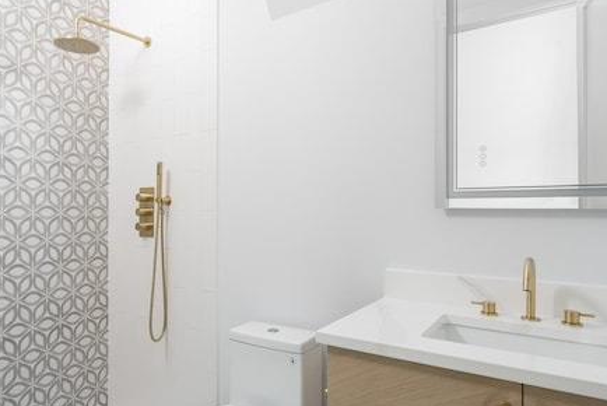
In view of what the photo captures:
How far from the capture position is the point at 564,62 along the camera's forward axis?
1233 millimetres

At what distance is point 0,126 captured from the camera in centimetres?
175

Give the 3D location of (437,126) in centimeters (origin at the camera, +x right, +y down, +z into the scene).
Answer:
(43, -25, 138)

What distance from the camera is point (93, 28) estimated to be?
218cm

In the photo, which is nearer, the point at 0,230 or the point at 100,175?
the point at 0,230

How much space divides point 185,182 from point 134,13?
40.1 inches

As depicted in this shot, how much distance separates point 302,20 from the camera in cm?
163

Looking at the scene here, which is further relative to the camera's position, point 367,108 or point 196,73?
point 196,73

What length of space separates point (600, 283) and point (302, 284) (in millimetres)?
925

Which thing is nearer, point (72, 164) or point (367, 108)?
point (367, 108)

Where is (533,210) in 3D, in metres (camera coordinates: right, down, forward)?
(0.67, 0.03, 1.27)

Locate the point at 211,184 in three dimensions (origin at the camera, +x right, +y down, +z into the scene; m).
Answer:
(-0.43, -0.09, 1.84)

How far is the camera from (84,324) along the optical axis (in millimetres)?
2086

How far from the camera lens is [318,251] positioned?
5.17ft

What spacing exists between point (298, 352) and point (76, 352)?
1415 millimetres

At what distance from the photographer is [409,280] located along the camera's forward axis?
4.55ft

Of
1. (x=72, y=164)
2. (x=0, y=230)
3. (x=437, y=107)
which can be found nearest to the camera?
(x=437, y=107)

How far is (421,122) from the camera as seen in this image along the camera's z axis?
1.41 metres

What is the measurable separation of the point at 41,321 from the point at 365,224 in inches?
66.0

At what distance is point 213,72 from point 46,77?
2.93 ft

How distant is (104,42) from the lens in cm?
223

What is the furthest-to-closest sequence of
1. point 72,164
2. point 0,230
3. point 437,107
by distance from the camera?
1. point 72,164
2. point 0,230
3. point 437,107

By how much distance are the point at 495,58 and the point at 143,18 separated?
1.74 m
